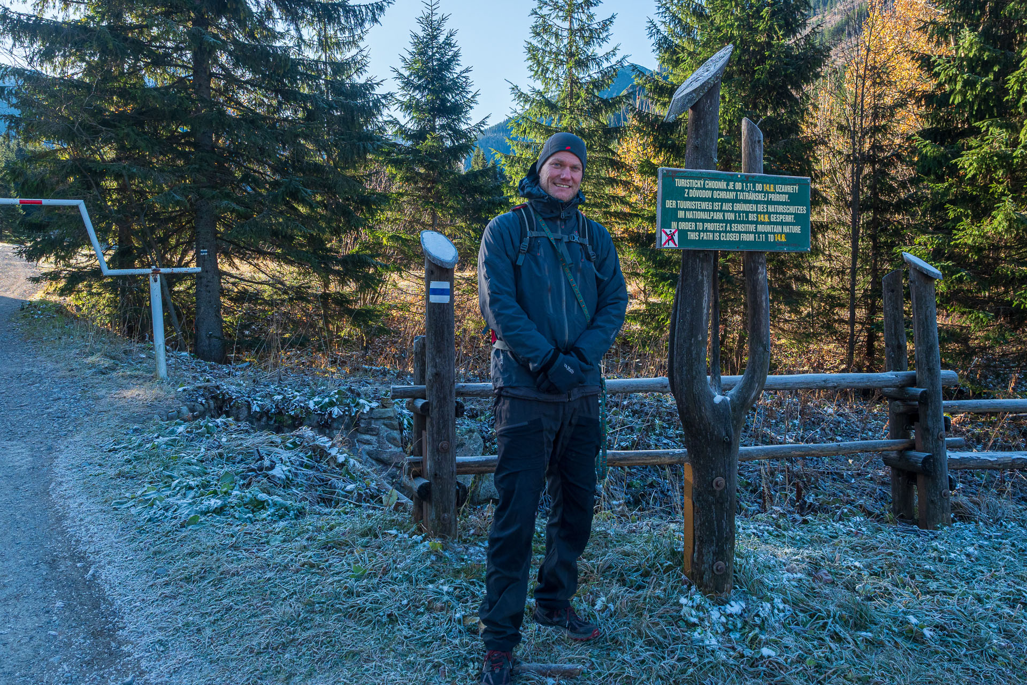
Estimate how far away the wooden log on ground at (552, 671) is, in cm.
291.0
